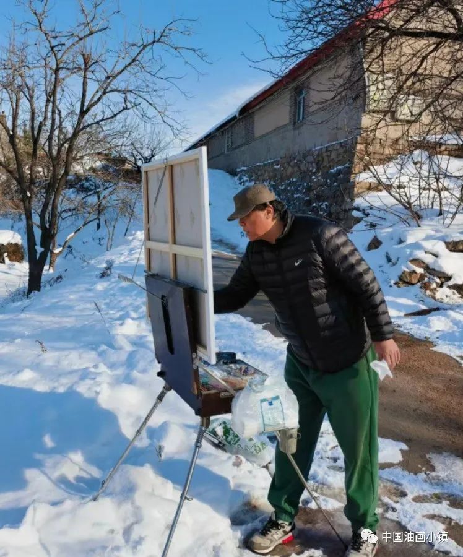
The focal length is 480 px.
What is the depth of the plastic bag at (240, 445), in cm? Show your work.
Opposite edges: (208, 426), (274, 457)
True size ≈ 40.8 cm
Apparent size = √((274 - 208)² + (457 - 426)²) = 73 px
Depth = focal length × true size / apparent size = 480 × 40.8 / 73 = 268.3 cm
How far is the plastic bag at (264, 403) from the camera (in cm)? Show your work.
Opposite edges: (231, 406), (298, 406)
True size ≈ 28.7 cm
Apparent size = 298 - 231 = 67 px
Depth = focal length × true size / apparent size = 480 × 28.7 / 67 = 205.6 cm
